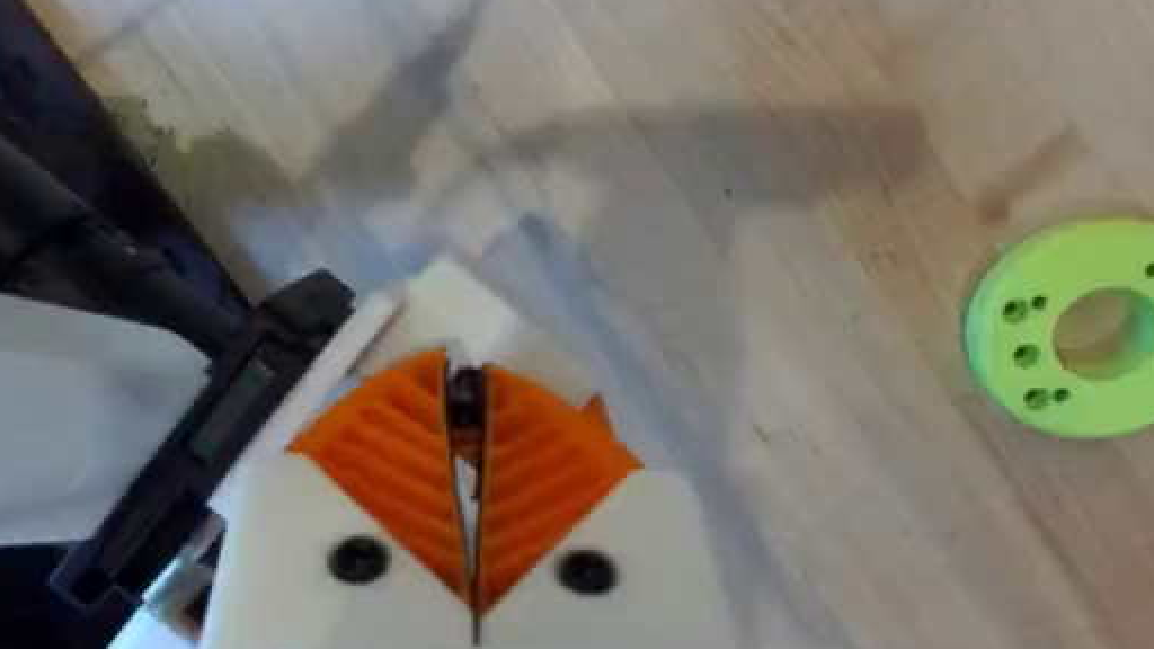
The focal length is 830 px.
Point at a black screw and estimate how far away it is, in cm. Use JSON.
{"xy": [584, 566], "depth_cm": 14.5}
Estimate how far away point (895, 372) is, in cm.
36.1
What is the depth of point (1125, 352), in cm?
33.5
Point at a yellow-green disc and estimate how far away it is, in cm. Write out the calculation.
Location: (1085, 390)
Endpoints: (1066, 224), (1066, 436)
Apparent span = 436 - 224 = 212 px
Actual span: about 8.6 cm
Depth = focal length * actual span / apparent span = 830 * 8.6 / 212 = 33.7 cm
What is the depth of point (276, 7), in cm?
36.7
